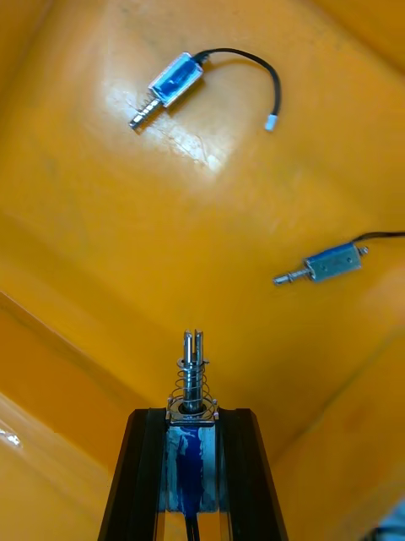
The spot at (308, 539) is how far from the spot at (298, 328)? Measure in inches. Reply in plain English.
From the spot at (298, 328) to the spot at (308, 539) it is 4.5 inches.

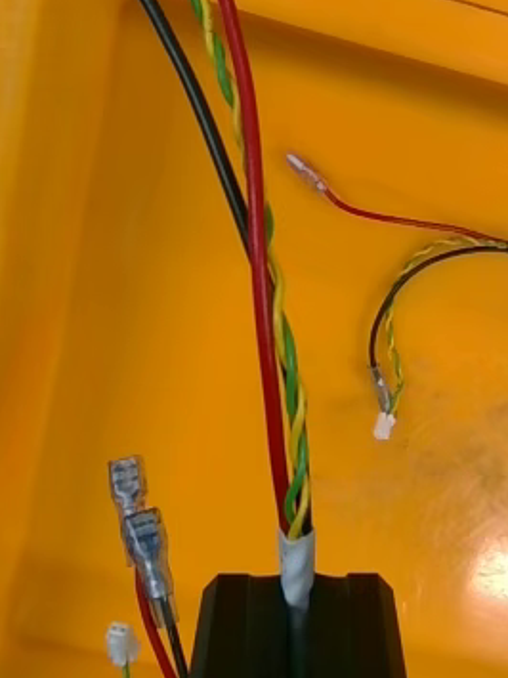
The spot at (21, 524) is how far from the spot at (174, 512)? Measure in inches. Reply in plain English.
From the spot at (174, 512) to the spot at (21, 524) it is 2.4 inches.

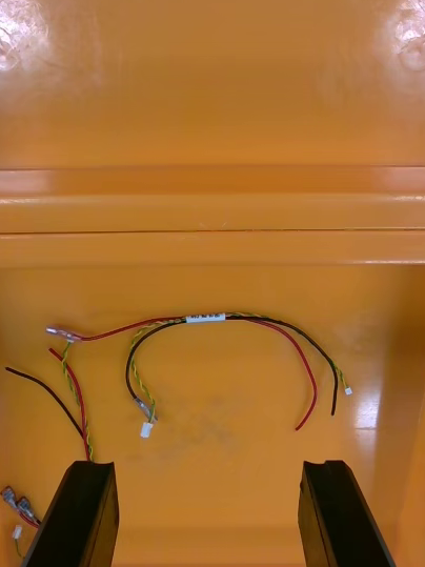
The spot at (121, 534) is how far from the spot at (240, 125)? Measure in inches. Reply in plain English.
From the spot at (240, 125) to the spot at (121, 534) it is 12.0 inches.

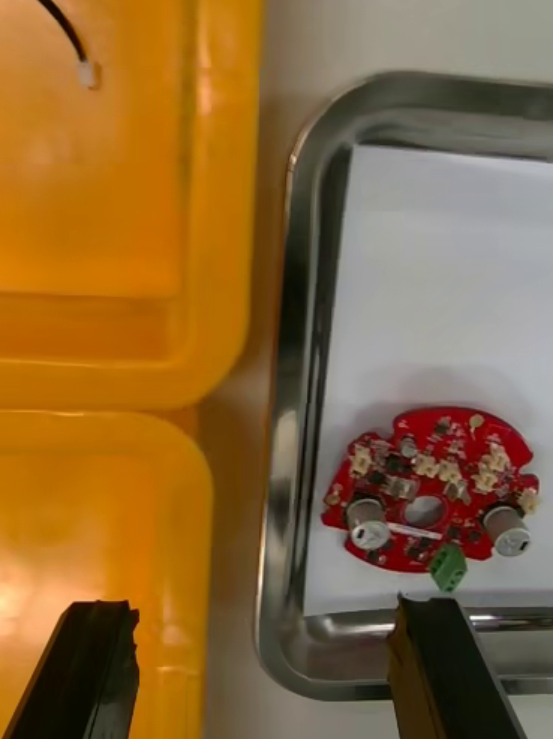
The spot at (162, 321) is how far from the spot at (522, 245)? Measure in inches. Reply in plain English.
From the spot at (522, 245) to the spot at (162, 321) it is 5.8 inches.

